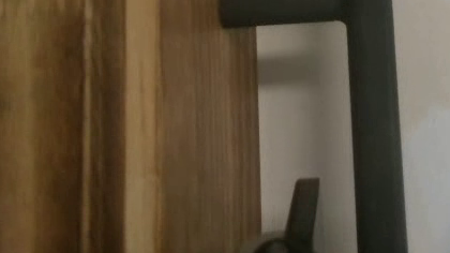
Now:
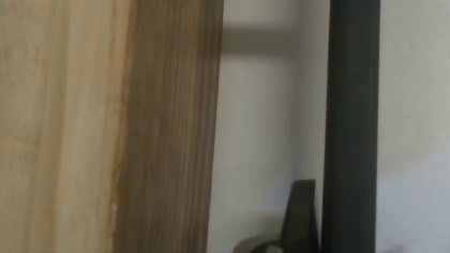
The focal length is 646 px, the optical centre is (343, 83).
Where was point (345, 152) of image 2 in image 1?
moved
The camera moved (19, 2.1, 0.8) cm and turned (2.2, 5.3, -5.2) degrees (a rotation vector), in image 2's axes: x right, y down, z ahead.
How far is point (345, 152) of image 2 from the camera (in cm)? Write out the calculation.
Match in image 1: it moved, so can't triangulate
Depth ≈ 15.4 cm
